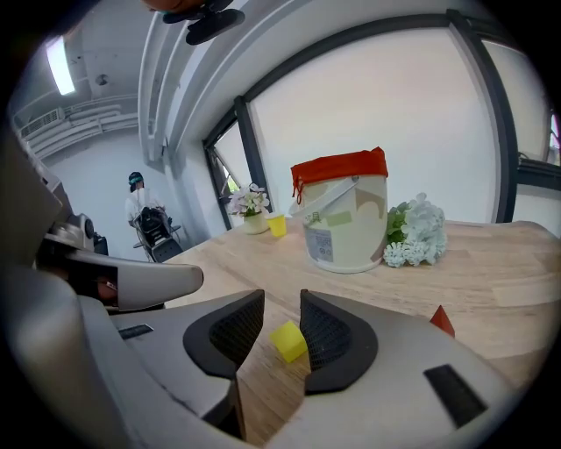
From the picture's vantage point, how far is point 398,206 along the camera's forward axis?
0.234 meters

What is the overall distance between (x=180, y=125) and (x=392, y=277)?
218.3 centimetres

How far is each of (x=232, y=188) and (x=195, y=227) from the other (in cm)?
109.6

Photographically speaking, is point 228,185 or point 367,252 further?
point 228,185

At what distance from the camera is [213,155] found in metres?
1.519

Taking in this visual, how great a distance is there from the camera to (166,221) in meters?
1.084

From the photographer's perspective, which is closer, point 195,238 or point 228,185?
point 228,185

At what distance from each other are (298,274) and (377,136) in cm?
79.2

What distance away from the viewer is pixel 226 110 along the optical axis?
3.265 feet

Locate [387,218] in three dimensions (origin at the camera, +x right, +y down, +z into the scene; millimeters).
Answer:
(187, -9, 198)

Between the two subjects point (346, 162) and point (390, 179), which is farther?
point (390, 179)

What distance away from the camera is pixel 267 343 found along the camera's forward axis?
13.0cm

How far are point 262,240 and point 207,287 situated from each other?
23.2 cm

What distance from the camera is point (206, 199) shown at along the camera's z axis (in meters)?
1.568

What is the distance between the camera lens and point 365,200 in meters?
0.169

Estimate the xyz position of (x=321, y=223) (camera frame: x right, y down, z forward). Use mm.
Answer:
(64, -1, 208)

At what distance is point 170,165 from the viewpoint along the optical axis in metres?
1.637
